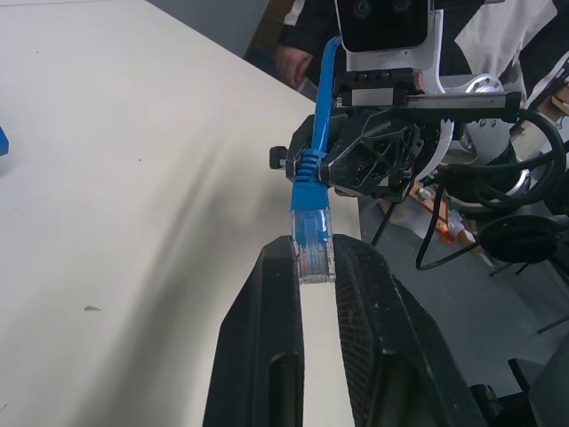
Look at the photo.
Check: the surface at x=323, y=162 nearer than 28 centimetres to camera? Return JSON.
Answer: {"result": true}
